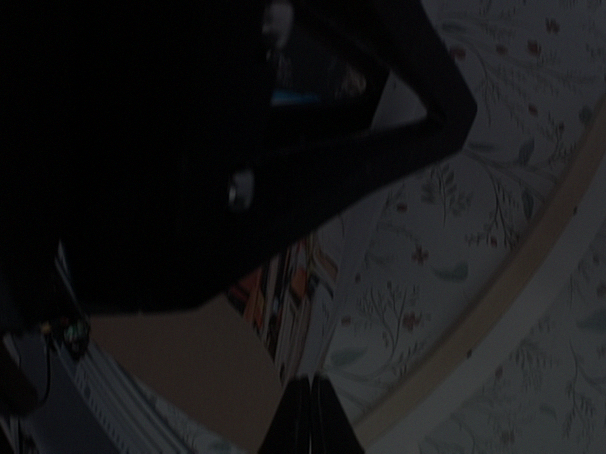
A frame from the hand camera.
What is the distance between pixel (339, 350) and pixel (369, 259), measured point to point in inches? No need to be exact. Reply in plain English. ~3 inches
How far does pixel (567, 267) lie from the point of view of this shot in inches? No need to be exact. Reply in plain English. Looks like 7 inches.
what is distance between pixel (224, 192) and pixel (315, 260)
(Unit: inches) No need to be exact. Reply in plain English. ~3 inches
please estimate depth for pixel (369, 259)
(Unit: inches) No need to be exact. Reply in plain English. Its depth is about 10 inches.
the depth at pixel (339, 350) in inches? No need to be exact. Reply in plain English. I'd estimate 10 inches.
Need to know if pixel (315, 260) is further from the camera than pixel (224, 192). Yes
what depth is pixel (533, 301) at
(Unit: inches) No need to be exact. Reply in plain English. Approximately 7 inches.
